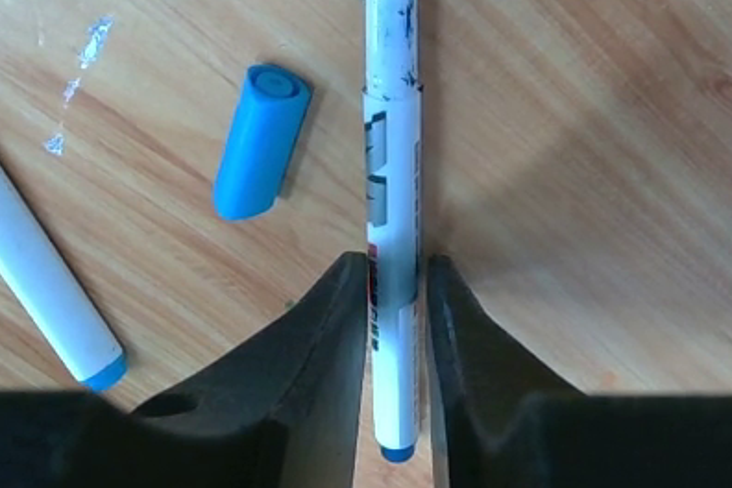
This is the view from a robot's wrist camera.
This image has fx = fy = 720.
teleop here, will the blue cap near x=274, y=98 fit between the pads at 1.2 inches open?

Yes.

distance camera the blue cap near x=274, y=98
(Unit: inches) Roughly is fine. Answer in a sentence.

The range from the camera to the blue cap near x=274, y=98 is 5 inches.

